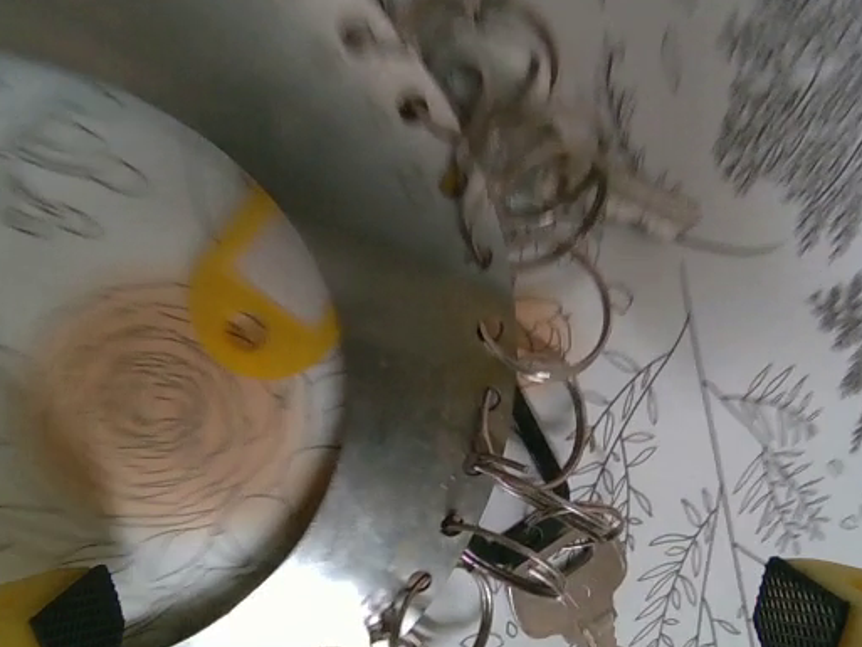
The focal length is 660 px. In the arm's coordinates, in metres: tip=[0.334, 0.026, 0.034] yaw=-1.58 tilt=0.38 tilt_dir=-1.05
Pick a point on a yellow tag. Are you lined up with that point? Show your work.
Yellow tag: at (271, 328)
Where the gripper would land: (402, 534)
Error right in the image ≈ -0.018 m
Error up in the image ≈ 0.036 m
Image right, in the arm's axes = (cos(yaw), sin(yaw)) = (cos(-1.58), sin(-1.58)) = (-0.009, -1.000)
Image up, in the arm's axes = (-sin(yaw), cos(yaw)) = (1.000, -0.009)
Move = error right × image right + error up × image up = -0.018 × (-0.009, -1.000) + 0.036 × (1.000, -0.009) = (0.036, 0.018) m
Target = tip + move = (0.334, 0.026) + (0.036, 0.018) = (0.370, 0.044) m
Distance to move = √(0.036² + 0.018²) = 0.040 m
Lined up (within 0.02 m)? 0.040 ≥ 0.02, so no
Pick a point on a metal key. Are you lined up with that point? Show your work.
Metal key: at (580, 617)
Where the gripper would land: (402, 534)
Error right in the image ≈ 0.037 m
Error up in the image ≈ -0.029 m
Image right, in the arm's axes = (cos(yaw), sin(yaw)) = (cos(-1.58), sin(-1.58)) = (-0.009, -1.000)
Image up, in the arm's axes = (-sin(yaw), cos(yaw)) = (1.000, -0.009)
Move = error right × image right + error up × image up = 0.037 × (-0.009, -1.000) + (-0.029) × (1.000, -0.009) = (-0.029, -0.037) m
Target = tip + move = (0.334, 0.026) + (-0.029, -0.037) = (0.305, -0.011) m
Distance to move = √((-0.029)² + (-0.037)²) = 0.047 m
Lined up (within 0.02 m)? 0.047 ≥ 0.02, so no
